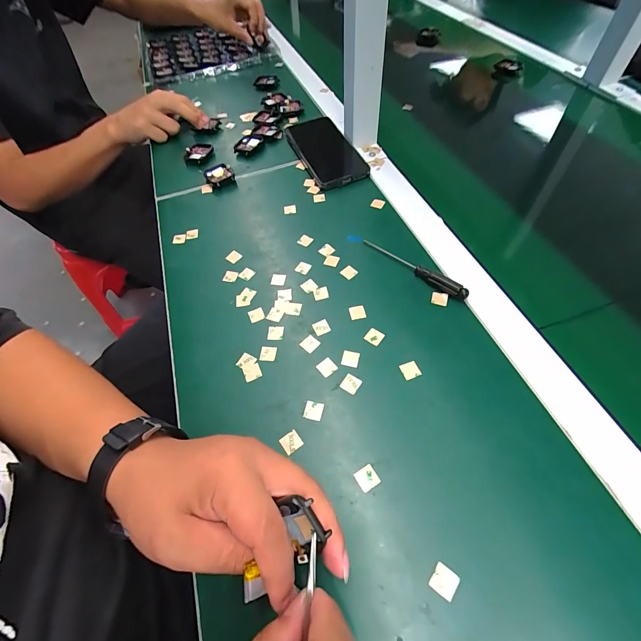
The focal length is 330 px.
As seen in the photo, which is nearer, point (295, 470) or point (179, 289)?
point (295, 470)

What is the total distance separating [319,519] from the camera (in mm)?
197

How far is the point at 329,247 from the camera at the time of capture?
394 mm

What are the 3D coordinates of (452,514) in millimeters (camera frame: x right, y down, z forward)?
(96, 141, 240)

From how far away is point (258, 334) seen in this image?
0.34 metres

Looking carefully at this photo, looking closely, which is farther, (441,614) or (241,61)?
(241,61)

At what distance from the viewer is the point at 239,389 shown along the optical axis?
309 millimetres

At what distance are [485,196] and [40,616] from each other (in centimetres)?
67.9

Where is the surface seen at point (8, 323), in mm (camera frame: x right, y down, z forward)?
(-288, 3, 304)

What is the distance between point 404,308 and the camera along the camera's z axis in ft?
1.12

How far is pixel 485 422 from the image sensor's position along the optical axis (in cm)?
27.6

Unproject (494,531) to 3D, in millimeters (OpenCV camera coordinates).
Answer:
(123, 149, 233)

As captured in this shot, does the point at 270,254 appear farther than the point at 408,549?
Yes

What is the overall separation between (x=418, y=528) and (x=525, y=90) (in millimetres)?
1536

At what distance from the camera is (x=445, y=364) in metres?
0.31

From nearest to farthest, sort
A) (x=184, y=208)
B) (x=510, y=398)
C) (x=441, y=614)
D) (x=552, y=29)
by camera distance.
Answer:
(x=441, y=614) < (x=510, y=398) < (x=184, y=208) < (x=552, y=29)

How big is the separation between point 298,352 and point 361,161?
1.044 ft

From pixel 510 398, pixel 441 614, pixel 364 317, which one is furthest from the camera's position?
pixel 364 317

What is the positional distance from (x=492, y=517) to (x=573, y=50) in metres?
1.41

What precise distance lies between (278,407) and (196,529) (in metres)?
0.12

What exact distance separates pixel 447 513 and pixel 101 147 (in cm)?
75.4

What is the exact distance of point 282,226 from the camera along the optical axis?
0.43 m

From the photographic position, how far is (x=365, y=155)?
1.612 ft
